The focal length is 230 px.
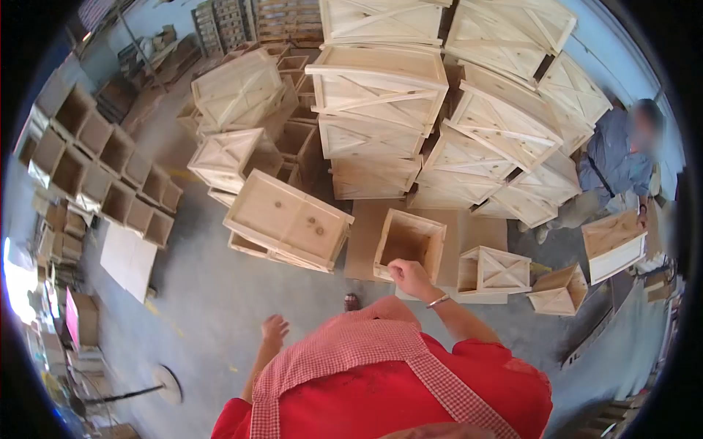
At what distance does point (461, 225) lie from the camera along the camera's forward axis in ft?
4.163

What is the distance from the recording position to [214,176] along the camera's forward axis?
918mm

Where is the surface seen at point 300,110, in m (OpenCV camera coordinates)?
(-0.328, -0.784, 1.408)

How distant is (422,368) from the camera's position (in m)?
0.208

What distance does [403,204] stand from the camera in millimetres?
1391

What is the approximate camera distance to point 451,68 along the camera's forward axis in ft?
2.202

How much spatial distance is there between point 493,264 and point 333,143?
1.006 meters

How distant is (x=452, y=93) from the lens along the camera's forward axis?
0.743m

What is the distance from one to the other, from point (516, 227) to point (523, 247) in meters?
0.171

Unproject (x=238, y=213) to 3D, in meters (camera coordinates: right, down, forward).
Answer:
(-0.407, -0.036, 0.779)

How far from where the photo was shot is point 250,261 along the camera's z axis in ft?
4.507

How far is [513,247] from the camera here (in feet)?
4.280

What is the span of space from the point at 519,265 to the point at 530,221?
0.291m

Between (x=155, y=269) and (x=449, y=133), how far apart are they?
203.5 centimetres

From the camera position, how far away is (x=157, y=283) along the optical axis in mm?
1194

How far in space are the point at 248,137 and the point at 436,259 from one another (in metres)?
0.956

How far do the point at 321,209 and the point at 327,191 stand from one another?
0.796m

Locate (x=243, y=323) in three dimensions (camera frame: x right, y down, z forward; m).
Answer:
(-0.697, 0.673, 1.292)
